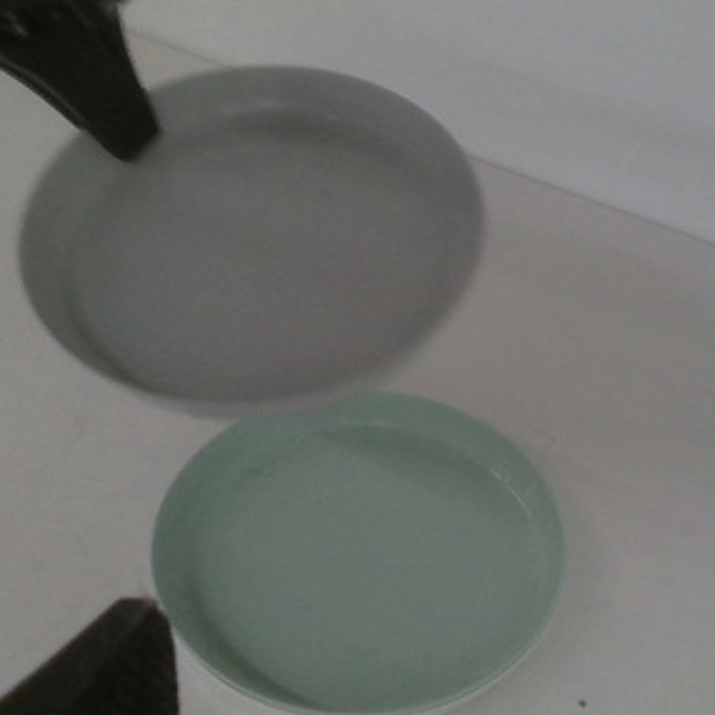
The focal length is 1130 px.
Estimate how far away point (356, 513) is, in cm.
54.1
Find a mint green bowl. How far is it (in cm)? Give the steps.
Pixel: (361, 533)
Opposite edges: (153, 558), (563, 558)
Span in pixels = 563 - 153 = 410 px
Real span ≈ 18.4 cm
Distance = focal length · real span / span in pixels = 1130 · 18.4 / 410 = 50.7 cm
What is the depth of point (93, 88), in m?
0.44
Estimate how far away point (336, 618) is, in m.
0.50
